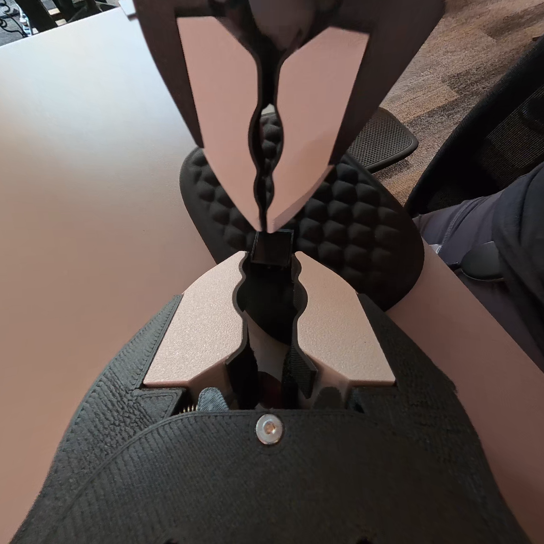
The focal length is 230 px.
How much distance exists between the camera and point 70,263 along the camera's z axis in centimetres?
17.1

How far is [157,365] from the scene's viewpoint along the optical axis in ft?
0.219

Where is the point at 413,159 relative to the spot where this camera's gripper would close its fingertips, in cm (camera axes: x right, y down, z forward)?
(66.6, -52.0, 92.7)

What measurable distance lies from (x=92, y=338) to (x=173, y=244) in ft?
0.266

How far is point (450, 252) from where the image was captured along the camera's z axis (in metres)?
0.216

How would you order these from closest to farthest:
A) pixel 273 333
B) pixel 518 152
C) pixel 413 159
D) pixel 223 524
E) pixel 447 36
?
pixel 223 524
pixel 273 333
pixel 518 152
pixel 413 159
pixel 447 36

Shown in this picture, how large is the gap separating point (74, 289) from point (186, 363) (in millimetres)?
151

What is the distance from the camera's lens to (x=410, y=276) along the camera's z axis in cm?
13.9

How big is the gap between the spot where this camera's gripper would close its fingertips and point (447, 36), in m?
2.153

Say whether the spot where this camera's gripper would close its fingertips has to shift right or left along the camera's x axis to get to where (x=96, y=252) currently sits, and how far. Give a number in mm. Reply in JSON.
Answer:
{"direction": "left", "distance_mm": 133}

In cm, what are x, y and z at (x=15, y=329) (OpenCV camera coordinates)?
(-17.4, 3.9, 15.5)

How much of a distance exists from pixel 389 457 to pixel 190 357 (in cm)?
5.4

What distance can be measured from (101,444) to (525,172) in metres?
0.437

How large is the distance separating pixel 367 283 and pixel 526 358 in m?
0.098

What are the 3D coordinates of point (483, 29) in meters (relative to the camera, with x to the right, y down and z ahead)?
(1.282, -1.468, 1.381)

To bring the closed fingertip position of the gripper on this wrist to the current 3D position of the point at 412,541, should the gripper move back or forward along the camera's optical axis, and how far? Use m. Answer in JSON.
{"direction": "back", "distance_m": 0.108}

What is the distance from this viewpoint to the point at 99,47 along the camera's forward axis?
10.77 inches

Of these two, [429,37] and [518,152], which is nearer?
[518,152]

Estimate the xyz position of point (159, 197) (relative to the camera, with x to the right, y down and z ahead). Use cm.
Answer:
(-9.3, -6.1, 18.9)

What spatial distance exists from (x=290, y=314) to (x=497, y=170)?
1.154 ft

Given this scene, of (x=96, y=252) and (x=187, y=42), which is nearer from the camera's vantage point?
(x=187, y=42)

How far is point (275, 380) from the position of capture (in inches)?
5.24

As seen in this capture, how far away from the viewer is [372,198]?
152mm

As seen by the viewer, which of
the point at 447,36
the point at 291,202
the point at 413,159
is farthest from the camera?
the point at 447,36

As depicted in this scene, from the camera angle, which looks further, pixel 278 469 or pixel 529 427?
pixel 529 427

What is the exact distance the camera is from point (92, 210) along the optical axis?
0.616 feet

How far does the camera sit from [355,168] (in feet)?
0.529
